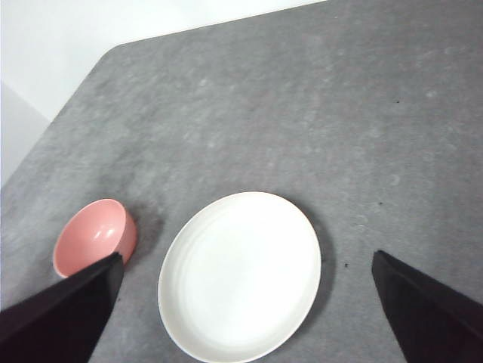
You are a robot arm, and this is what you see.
[request] on the wrist cam picture how far up or down is the plate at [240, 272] from where the fingers aim
In millimeters, please. Format: JSON Count down as positive.
[reply] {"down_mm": 178}
[request] lateral delta fingertips to the plate
In millimeters, please. Format: JSON Use signs: + is right.
[reply] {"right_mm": -9}
[request] What is the forward (approach-axis) distance from the jaw tips to the plate? In millimeters, please. Format: JSON
[reply] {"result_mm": 235}
